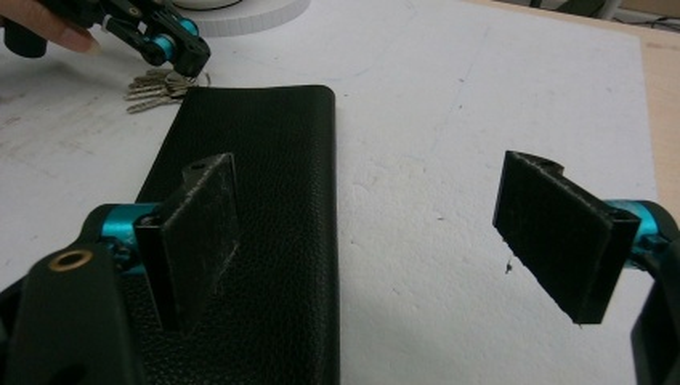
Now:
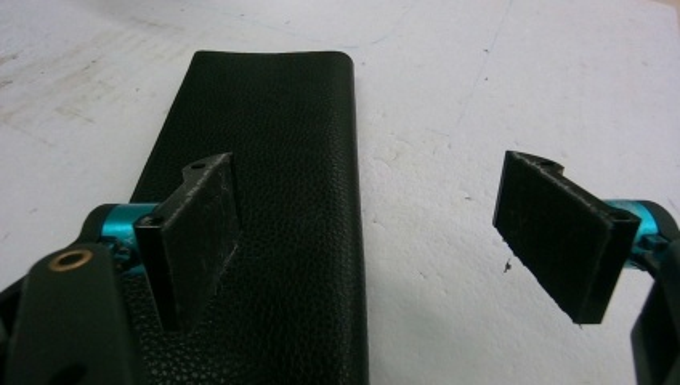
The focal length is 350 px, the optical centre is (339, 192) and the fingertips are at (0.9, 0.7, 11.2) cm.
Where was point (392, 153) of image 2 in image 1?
[370, 178]
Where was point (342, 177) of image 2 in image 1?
[319, 201]
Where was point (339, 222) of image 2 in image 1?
[315, 242]
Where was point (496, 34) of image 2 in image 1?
[471, 65]
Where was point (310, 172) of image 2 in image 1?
[290, 197]
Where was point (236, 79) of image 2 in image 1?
[225, 112]
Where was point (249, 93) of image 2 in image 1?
[237, 125]
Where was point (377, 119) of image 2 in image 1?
[357, 146]
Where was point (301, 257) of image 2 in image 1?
[279, 276]
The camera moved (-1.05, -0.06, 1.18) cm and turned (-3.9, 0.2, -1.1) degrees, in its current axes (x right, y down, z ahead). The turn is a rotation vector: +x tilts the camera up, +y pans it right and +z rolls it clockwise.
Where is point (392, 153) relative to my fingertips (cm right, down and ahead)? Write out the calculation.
Same point in image 1: (370, 178)
Lens distortion: small
With the camera's turn undone = (370, 178) rotated by (3.9, -0.2, 1.1) degrees = (369, 155)
Disparity in x = 369 - 392 = -23 px
Pixels from centre = 369 - 339 = 30 px
Depth = (focal length * move right - pixels from centre * move ahead) / disparity = (350 * (-1.05) - 30 * 1.18) / (-23) = (-367.5 - 35.4) / (-23) = -402.9 / (-23) = 17.5 cm
Right of the camera = (x - centre x) * depth / focal length = (392 - 339) * 17.5 / 350 = 2.6 cm
Down from the camera = (y - centre y) * depth / focal length = (153 - 192) * 17.5 / 350 = -1.9 cm
Offset = (right, down, depth) - fingertips = (2.6, -1.9, 17.5) - (0.9, 0.7, 11.2) = (1.7, -2.6, 6.3) cm
Would closing now pinch that exact spot? no
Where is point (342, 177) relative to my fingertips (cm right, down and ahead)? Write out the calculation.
Same point in image 1: (319, 201)
Lens distortion: small
With the camera's turn undone = (319, 201) rotated by (3.9, -0.2, 1.1) degrees = (318, 177)
Disparity in x = 318 - 342 = -24 px
Pixels from centre = 318 - 339 = -21 px
Depth = (focal length * move right - pixels from centre * move ahead) / disparity = (350 * (-1.05) - (-21) * 1.18) / (-24) = (-367.5 - (-24.78)) / (-24) = -342.72 / (-24) = 14.3 cm
Right of the camera = (x - centre x) * depth / focal length = (342 - 339) * 14.3 / 350 = 0.1 cm
Down from the camera = (y - centre y) * depth / focal length = (177 - 192) * 14.3 / 350 = -0.6 cm
Offset = (right, down, depth) - fingertips = (0.1, -0.6, 14.3) - (0.9, 0.7, 11.2) = (-0.8, -1.3, 3.1) cm
Would closing now pinch that exact spot? no
